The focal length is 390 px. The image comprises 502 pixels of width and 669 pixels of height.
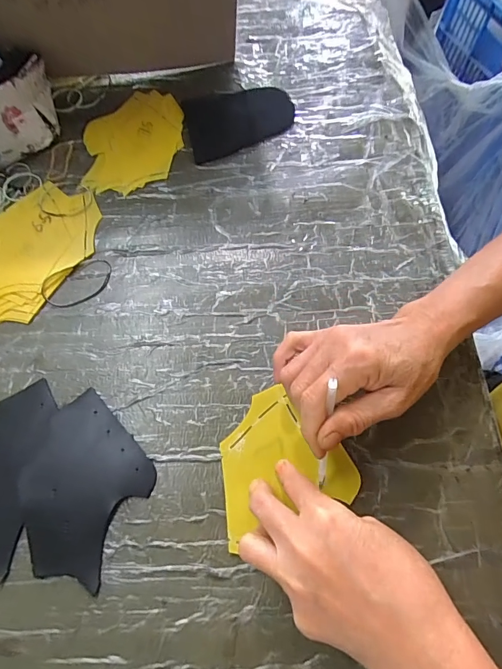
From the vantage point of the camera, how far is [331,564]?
0.22 metres

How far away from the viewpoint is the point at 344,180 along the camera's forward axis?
410 mm

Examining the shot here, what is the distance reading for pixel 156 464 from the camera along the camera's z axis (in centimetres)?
32.2

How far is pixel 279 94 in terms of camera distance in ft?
1.52

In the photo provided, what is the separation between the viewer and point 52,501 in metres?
0.31

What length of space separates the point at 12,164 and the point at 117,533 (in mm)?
410

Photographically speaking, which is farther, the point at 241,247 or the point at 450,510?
the point at 241,247

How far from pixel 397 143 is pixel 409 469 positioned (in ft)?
1.10

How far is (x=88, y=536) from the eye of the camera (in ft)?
1.00

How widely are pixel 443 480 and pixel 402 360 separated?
4.56 inches

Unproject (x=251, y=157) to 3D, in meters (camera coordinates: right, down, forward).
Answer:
(0.000, -0.195, 0.434)

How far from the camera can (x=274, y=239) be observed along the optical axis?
396 mm

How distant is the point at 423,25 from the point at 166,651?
95.2 cm

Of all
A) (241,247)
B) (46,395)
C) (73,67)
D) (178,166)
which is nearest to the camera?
(46,395)

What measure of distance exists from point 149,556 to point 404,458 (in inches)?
8.26

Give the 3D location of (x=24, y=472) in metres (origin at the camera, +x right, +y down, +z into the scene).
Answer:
(-0.185, 0.113, 0.322)

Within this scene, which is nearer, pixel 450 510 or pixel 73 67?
pixel 450 510

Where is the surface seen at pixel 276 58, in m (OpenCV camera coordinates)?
(0.032, -0.345, 0.492)

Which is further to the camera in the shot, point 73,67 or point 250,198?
point 73,67

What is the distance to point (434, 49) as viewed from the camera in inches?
28.47

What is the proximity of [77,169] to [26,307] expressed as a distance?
178 millimetres

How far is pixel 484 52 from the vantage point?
33.59 inches

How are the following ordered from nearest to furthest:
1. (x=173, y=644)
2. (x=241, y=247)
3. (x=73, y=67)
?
(x=173, y=644) < (x=241, y=247) < (x=73, y=67)
